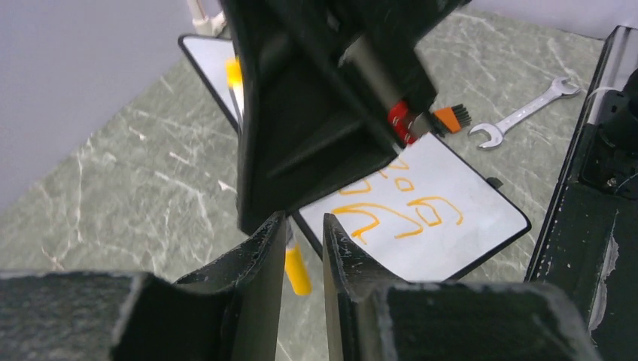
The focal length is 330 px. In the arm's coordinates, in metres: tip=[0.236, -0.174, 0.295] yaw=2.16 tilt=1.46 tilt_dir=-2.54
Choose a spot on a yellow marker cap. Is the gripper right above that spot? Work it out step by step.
Yellow marker cap: at (296, 267)
Spot straight below the gripper: (335, 325)
Offset right in the picture ≈ -0.011 m
Offset up in the picture ≈ -0.006 m (as if seen from straight overhead; perspective puts the point's pixel above the landing spot)
Picture right, in the arm's axes = (cos(yaw), sin(yaw)) = (cos(2.16), sin(2.16)) = (-0.556, 0.831)
Picture up, in the arm's axes = (-sin(yaw), cos(yaw)) = (-0.831, -0.556)
Move = offset right × picture right + offset up × picture up = -0.011 × (-0.556, 0.831) + (-0.006) × (-0.831, -0.556) = (0.011, -0.006) m
Goal = tip + move = (0.236, -0.174) + (0.011, -0.006) = (0.247, -0.180) m
Distance to move = √(0.011² + (-0.006)²) = 0.013 m
Lined up (within 0.02 m)? 0.013 < 0.02, so yes
